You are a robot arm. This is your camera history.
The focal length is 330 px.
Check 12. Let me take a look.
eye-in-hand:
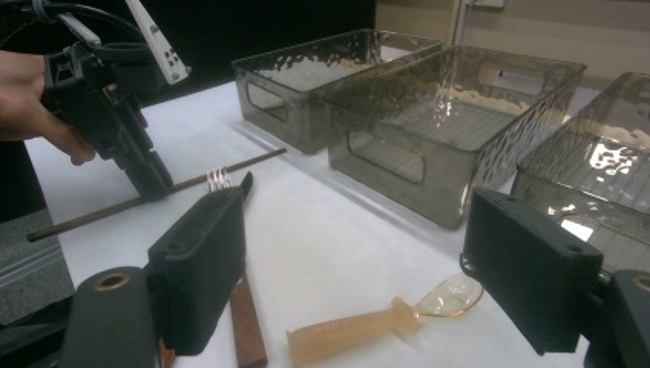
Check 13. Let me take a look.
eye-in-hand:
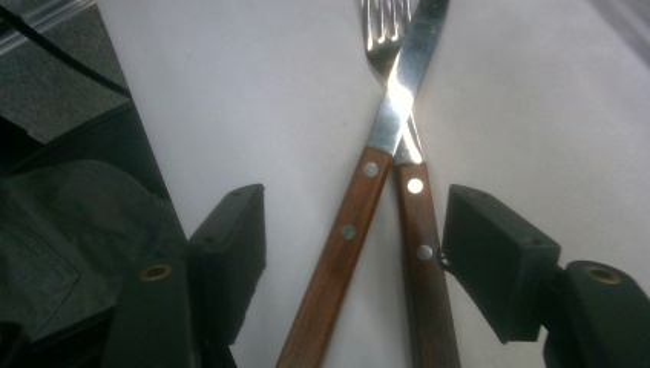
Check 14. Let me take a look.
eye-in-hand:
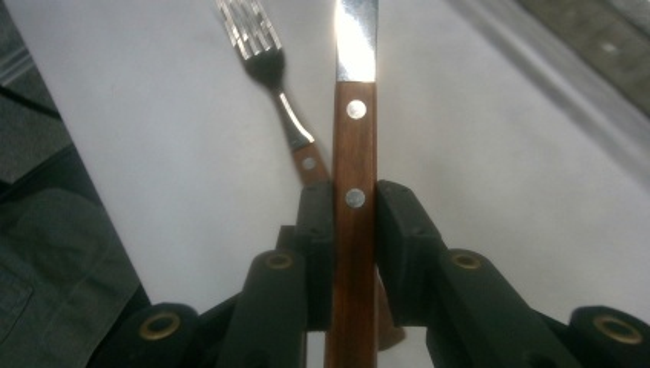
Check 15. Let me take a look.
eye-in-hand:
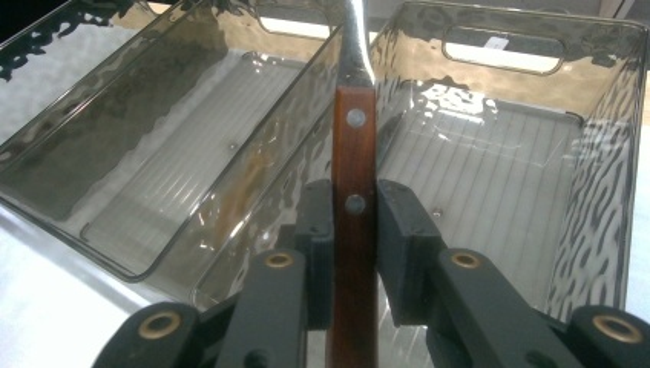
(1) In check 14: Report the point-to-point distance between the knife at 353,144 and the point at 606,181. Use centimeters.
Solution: 13.7 cm
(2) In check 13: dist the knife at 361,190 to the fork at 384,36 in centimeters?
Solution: 8.1 cm
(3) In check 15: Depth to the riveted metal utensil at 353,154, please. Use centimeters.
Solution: 8.6 cm
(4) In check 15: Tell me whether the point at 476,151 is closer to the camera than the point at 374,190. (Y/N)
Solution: N
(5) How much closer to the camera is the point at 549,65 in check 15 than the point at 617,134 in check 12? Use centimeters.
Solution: 13.0 cm
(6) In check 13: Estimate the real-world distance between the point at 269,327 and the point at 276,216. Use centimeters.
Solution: 4.7 cm
